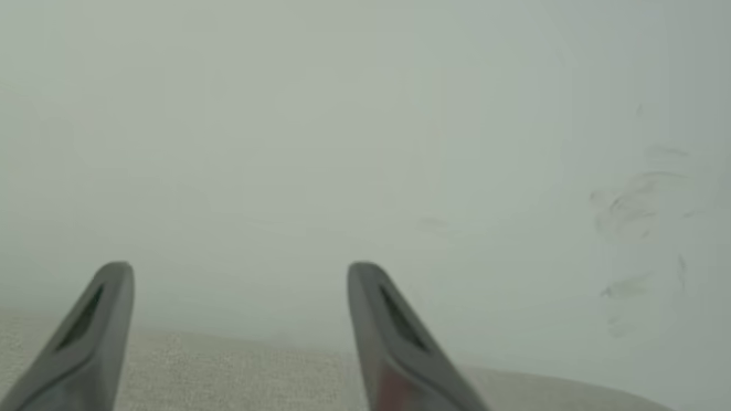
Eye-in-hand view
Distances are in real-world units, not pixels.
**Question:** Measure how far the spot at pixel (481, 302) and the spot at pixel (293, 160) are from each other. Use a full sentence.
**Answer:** The estimated distance from the spot at pixel (293, 160) to the spot at pixel (481, 302) is 259 millimeters.

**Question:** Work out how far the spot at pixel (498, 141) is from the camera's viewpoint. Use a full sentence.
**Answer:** The spot at pixel (498, 141) appears at a camera distance of 578 millimeters.

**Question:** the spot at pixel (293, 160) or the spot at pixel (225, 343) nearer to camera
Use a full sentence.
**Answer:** Depth-wise, of the spot at pixel (293, 160) and the spot at pixel (225, 343), the nearer is the spot at pixel (225, 343).

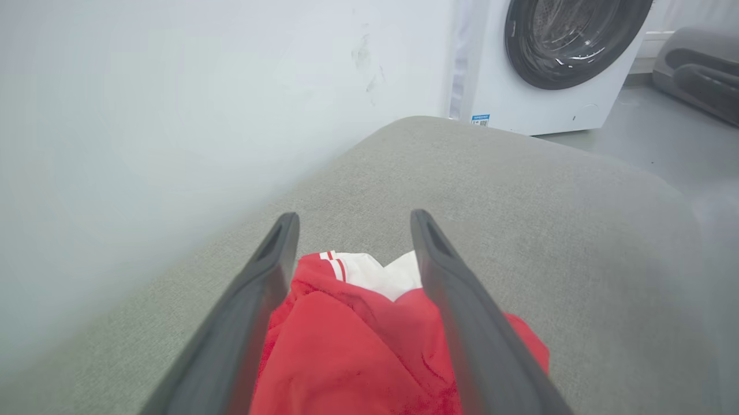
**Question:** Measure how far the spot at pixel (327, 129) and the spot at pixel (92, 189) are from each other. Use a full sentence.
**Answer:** The estimated distance from the spot at pixel (92, 189) to the spot at pixel (327, 129) is 410 millimeters.

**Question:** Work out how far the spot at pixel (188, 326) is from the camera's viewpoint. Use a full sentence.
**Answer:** The spot at pixel (188, 326) appears at a camera distance of 270 millimeters.

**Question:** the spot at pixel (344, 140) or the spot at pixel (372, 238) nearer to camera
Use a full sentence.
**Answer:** Depth-wise, of the spot at pixel (344, 140) and the spot at pixel (372, 238), the nearer is the spot at pixel (372, 238).

